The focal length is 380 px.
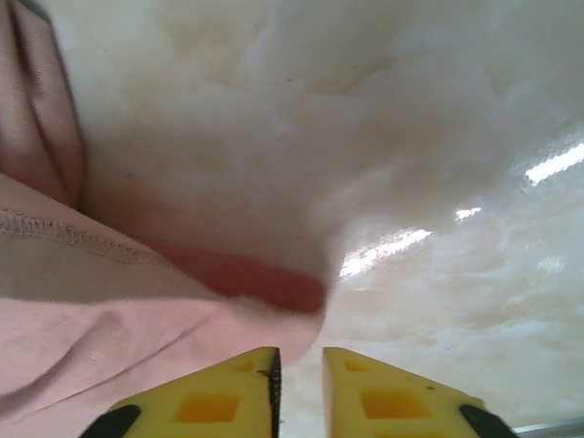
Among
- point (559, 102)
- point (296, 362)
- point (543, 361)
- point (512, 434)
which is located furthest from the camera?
point (296, 362)

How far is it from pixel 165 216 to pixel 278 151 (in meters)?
0.054

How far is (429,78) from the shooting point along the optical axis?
3.75 inches

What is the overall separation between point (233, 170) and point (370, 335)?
7.7 centimetres

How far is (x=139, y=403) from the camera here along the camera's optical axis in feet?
0.214

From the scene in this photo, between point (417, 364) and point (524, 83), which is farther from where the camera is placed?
point (417, 364)

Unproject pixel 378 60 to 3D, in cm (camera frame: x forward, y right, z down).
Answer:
(9.7, 2.2, -4.1)

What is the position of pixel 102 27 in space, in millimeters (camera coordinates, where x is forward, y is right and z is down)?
(116, -58, -58)

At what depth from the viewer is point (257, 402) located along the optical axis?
2.57 inches

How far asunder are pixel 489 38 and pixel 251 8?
6.0cm

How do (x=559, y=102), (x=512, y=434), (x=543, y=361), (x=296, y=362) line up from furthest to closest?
(x=296, y=362) → (x=543, y=361) → (x=559, y=102) → (x=512, y=434)

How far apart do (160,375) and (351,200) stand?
11.3cm

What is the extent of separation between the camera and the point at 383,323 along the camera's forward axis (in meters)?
0.135

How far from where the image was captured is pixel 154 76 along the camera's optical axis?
0.388 feet

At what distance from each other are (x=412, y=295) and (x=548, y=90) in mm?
70

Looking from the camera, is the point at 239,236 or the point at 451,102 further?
the point at 239,236

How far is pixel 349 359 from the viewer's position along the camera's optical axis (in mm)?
82

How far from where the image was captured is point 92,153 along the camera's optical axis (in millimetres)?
140

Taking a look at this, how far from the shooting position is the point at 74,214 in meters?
0.117

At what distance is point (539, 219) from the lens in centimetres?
10.2

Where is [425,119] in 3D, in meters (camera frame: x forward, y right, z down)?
(0.100, 0.035, -0.026)

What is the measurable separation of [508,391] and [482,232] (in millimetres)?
65

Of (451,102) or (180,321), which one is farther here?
(180,321)
